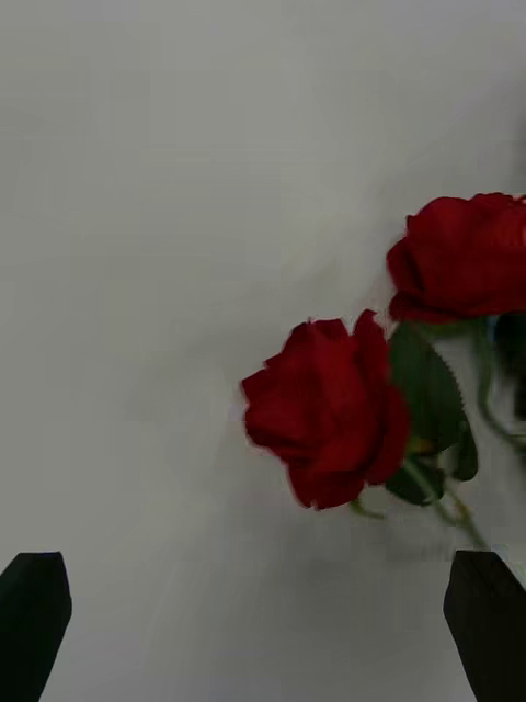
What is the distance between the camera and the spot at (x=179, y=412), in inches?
I'd estimate 9.0 inches.
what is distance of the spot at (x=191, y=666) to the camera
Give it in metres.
Around 0.213 metres.
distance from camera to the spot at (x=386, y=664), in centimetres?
Approximately 23.6 centimetres.
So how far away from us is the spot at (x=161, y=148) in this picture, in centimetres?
Depth: 24.6 centimetres.
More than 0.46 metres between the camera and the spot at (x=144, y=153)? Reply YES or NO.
NO
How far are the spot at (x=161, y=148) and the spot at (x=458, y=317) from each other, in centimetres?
They're about 19.2 centimetres apart.
